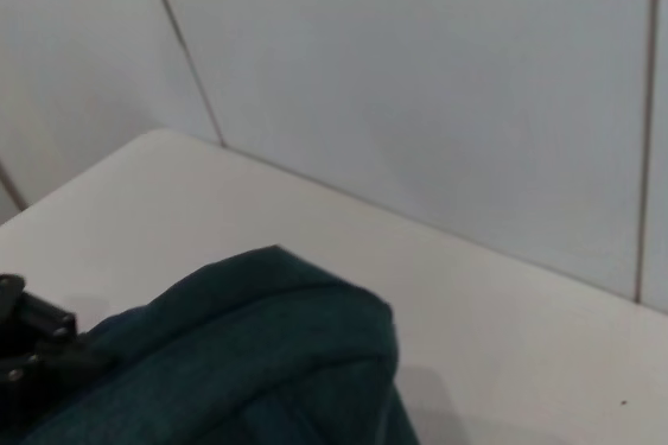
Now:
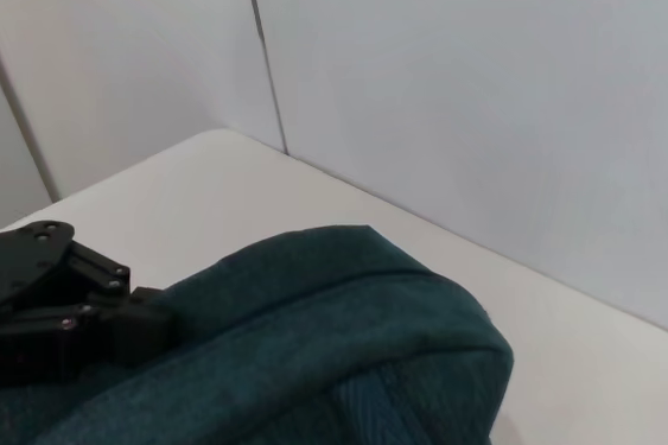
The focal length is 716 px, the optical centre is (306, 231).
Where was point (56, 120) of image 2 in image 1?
[3, 129]
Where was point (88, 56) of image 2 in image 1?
[23, 67]
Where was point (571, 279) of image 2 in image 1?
[489, 241]
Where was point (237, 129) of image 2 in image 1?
[176, 128]
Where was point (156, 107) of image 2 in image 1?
[96, 111]
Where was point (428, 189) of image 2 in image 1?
[355, 170]
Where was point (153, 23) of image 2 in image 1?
[79, 33]
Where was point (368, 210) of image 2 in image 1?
[307, 197]
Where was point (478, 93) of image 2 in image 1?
[382, 82]
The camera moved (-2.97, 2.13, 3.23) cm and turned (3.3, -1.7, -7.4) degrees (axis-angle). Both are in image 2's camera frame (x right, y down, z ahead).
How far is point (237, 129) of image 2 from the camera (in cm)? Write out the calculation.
Same point in image 1: (176, 128)
Lens distortion: small
Corrected for the turn = (176, 128) rotated by (-3.3, 1.7, 7.4) degrees = (210, 156)
Parallax in x = 210 - 237 = -27 px
Pixels from centre = 210 - 306 = -96 px
Depth = (focal length * move right - pixels from centre * move ahead) / parallax = (716 * (-2.97) - (-96) * 3.23) / (-27) = (-2126.52 - (-310.08)) / (-27) = -1816.44 / (-27) = 67.3 cm
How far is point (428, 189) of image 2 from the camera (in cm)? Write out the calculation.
Same point in image 1: (355, 170)
Lens distortion: small
Corrected for the turn = (355, 170) rotated by (-3.3, 1.7, 7.4) degrees = (381, 219)
Parallax in x = 381 - 428 = -47 px
Pixels from centre = 381 - 306 = 75 px
Depth = (focal length * move right - pixels from centre * move ahead) / parallax = (716 * (-2.97) - 75 * 3.23) / (-47) = (-2126.52 - 242.25) / (-47) = -2368.77 / (-47) = 50.4 cm
